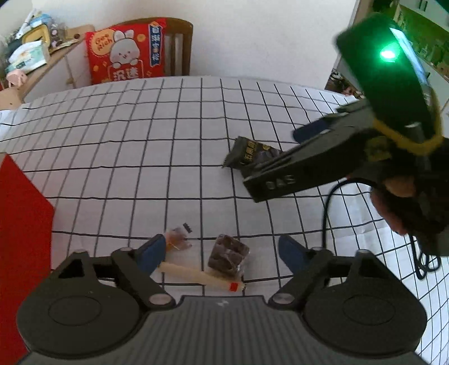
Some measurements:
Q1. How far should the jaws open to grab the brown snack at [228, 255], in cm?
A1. 2.9cm

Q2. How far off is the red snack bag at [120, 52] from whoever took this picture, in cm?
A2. 64.4cm

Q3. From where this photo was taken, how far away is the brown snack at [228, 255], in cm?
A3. 17.8cm

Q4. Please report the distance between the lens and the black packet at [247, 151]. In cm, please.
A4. 24.3cm

